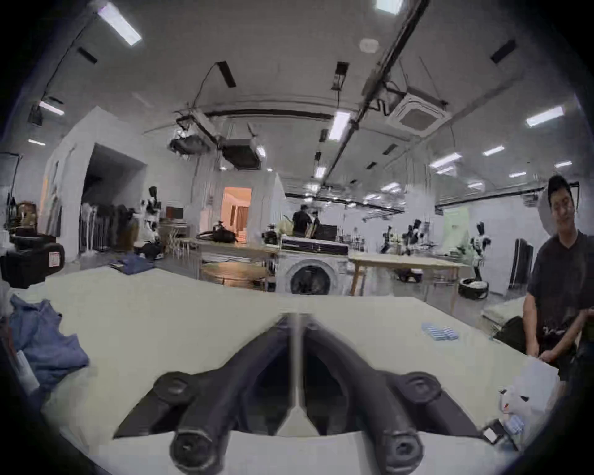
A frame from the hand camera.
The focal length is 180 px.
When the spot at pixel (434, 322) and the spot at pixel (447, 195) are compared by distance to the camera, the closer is the spot at pixel (434, 322).
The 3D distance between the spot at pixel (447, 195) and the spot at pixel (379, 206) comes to 3.72 meters.
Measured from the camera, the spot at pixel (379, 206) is 8.53 meters away.
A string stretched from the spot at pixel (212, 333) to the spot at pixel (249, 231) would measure 6.03 meters.
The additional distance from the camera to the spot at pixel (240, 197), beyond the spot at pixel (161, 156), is 2.82 meters.
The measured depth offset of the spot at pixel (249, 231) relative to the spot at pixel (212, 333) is 5.83 meters.
